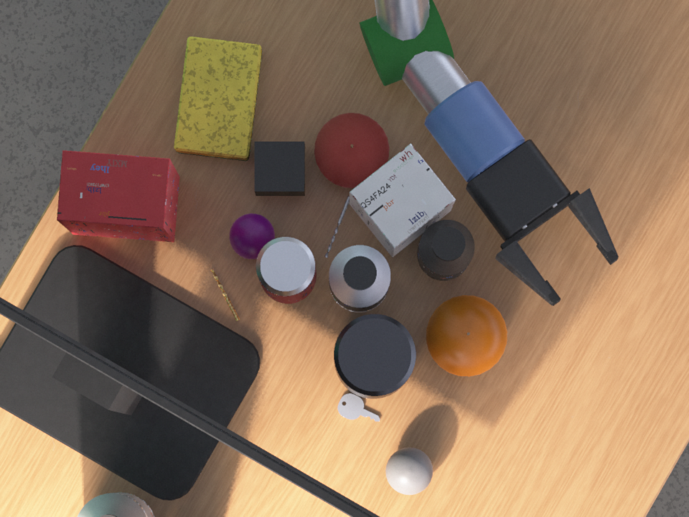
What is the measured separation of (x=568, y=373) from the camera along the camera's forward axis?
2760 millimetres

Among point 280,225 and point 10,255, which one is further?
point 10,255

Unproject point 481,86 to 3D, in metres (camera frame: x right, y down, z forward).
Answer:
(0.124, -0.156, 2.684)

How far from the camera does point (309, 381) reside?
275.9 cm

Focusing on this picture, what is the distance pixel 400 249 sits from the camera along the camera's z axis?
2737 millimetres

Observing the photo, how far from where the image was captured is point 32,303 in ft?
9.035

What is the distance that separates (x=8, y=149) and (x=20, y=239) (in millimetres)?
107

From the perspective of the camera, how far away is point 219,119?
2747mm

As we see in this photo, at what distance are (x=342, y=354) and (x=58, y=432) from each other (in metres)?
0.291

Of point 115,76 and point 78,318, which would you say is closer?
point 78,318

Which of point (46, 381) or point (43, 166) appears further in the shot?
point (43, 166)

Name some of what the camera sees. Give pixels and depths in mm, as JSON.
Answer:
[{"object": "box", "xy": [401, 200], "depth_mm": 2649}]

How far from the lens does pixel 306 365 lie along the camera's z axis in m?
2.760

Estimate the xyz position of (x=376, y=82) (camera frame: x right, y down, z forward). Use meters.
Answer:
(0.030, -0.166, 2.779)

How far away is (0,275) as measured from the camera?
3.457 meters

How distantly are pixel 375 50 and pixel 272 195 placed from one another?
184 millimetres

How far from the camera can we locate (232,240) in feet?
8.979

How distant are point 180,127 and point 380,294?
256 mm
